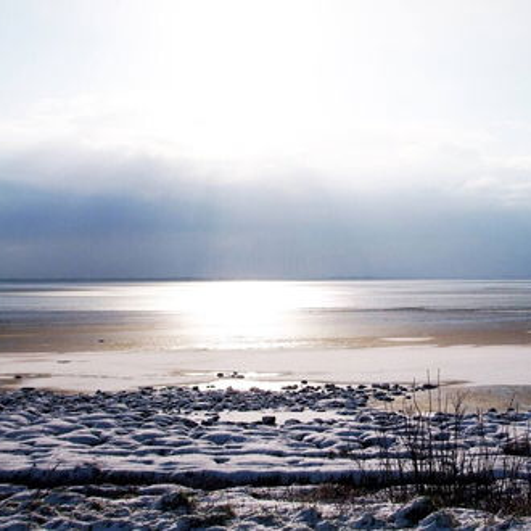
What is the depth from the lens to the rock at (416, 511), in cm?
709.0
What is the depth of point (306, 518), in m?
7.141
